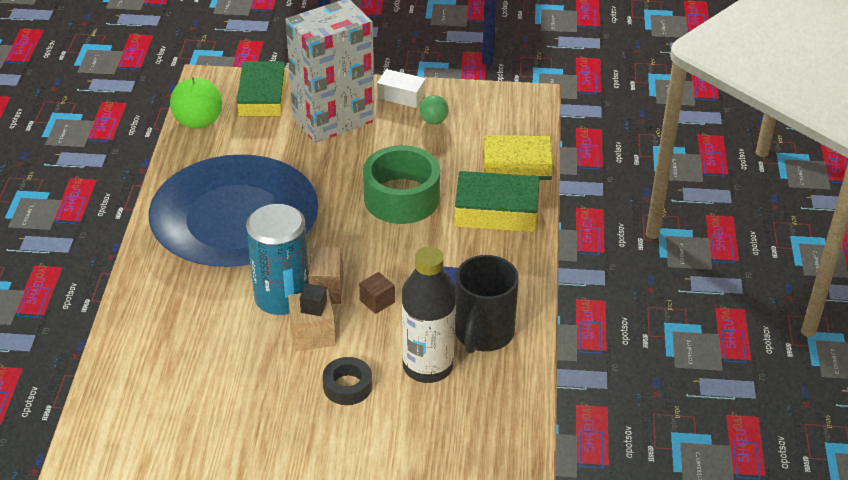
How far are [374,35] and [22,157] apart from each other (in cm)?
88.6

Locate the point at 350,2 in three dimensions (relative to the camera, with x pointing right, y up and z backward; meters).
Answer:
(-0.095, 0.308, -1.793)

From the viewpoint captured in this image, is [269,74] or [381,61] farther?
[381,61]

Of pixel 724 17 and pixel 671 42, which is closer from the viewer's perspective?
pixel 724 17

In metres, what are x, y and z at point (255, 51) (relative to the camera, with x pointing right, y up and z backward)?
(-0.402, 0.450, -3.294)

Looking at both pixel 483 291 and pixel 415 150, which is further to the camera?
pixel 415 150

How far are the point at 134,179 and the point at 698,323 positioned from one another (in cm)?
121.8

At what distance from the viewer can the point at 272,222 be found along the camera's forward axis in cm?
154.2

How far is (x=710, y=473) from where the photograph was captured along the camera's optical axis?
238.7cm

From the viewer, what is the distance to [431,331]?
1475 millimetres

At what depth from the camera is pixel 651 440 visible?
2439mm

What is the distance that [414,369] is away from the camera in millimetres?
1522

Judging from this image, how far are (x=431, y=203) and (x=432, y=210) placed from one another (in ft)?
0.04

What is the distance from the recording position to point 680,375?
2.55 metres

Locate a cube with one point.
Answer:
[377, 292]

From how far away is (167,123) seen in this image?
1.87 metres

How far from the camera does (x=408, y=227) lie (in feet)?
5.64

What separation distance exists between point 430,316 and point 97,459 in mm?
381
